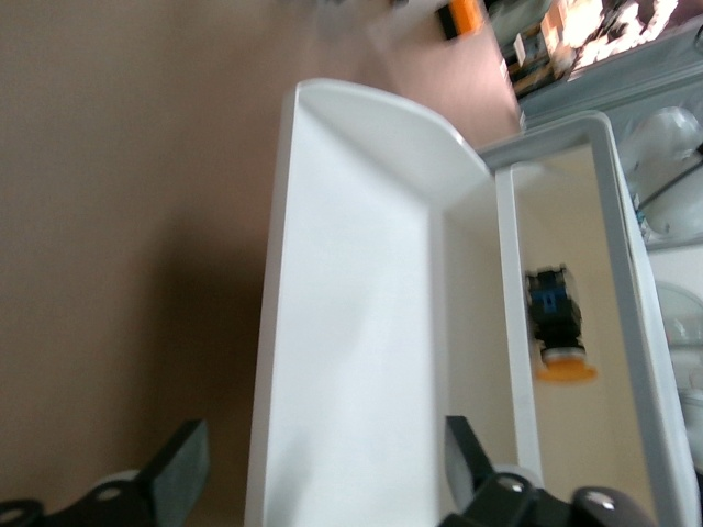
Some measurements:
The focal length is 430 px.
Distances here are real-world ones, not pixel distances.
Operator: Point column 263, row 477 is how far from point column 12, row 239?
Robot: 20.6 centimetres.
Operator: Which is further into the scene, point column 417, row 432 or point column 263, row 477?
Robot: Point column 417, row 432.
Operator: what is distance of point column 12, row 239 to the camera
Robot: 24.7 centimetres.
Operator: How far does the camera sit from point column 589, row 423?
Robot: 30.0 centimetres.
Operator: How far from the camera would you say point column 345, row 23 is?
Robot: 59.4 centimetres.
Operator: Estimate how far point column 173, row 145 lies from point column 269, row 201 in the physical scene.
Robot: 10.6 centimetres.
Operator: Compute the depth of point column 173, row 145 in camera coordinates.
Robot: 34.3 centimetres.
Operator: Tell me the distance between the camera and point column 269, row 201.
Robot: 42.2 centimetres.
